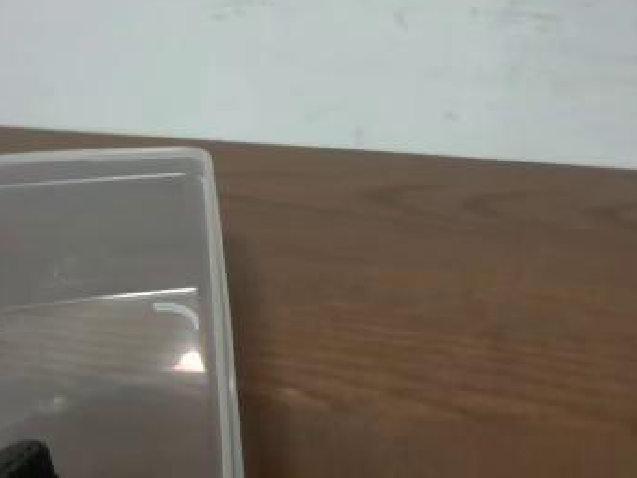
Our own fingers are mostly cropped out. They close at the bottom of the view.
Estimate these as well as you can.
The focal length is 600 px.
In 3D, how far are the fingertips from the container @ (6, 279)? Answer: 36.5 cm
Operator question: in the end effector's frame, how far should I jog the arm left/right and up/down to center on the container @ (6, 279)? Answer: left 23.6 cm / down 10.8 cm
